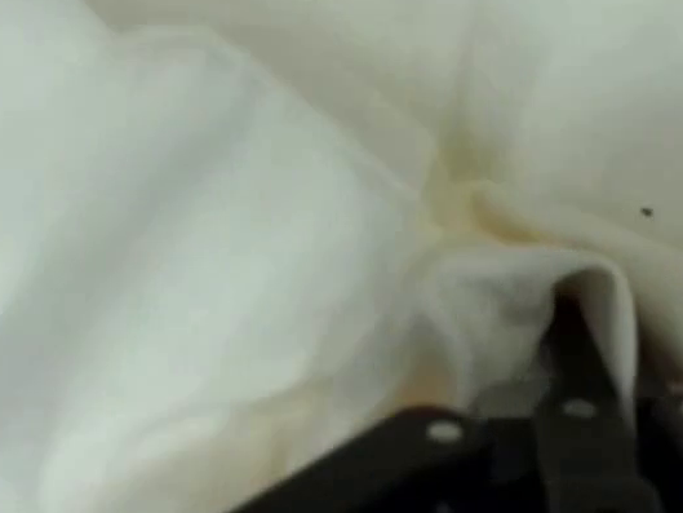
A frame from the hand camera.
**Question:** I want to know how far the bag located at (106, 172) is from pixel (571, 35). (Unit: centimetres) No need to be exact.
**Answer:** 9 cm

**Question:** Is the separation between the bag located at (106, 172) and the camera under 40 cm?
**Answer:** Yes

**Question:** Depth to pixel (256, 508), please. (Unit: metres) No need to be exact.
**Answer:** 0.10 m

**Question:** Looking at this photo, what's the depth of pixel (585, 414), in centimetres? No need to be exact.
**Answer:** 12 cm

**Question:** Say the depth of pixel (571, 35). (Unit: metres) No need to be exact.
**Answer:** 0.17 m

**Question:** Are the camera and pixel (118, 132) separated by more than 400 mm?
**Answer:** No

